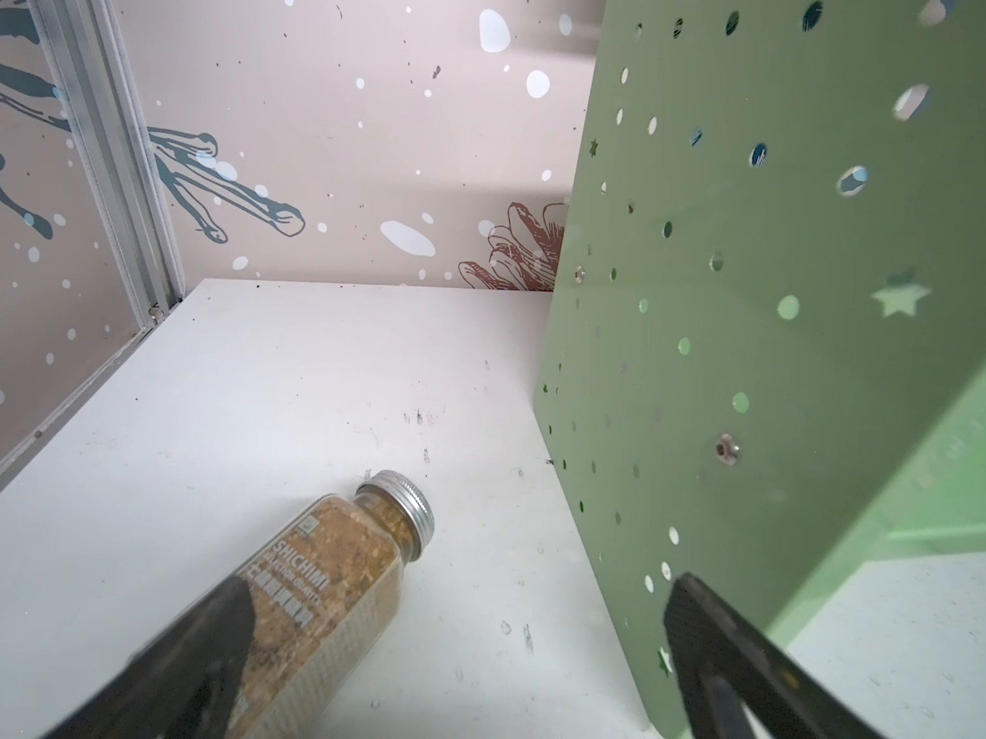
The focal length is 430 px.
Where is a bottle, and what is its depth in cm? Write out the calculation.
Position in the image: (323, 577)
Edge pixels: (251, 557), (369, 648)
Size in pixels = √((369 - 251)² + (648 - 557)²) = 149 px
Actual size ≈ 6.0 cm
Distance = focal length × actual size / size in pixels = 430 × 6.0 / 149 = 17.3 cm
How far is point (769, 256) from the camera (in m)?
0.118
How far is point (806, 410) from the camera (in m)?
0.107
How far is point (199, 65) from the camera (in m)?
0.391
